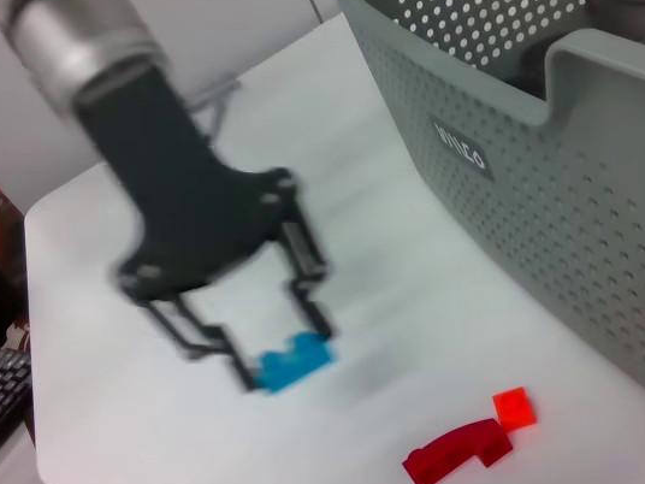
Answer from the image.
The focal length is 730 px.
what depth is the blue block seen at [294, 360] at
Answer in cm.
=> 34.4 centimetres
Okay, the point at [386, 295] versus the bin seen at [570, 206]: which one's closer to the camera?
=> the bin seen at [570, 206]
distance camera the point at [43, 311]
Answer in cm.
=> 59.9 centimetres
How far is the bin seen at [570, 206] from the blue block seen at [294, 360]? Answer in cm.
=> 14.7 centimetres
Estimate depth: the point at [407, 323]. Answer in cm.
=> 41.4 centimetres
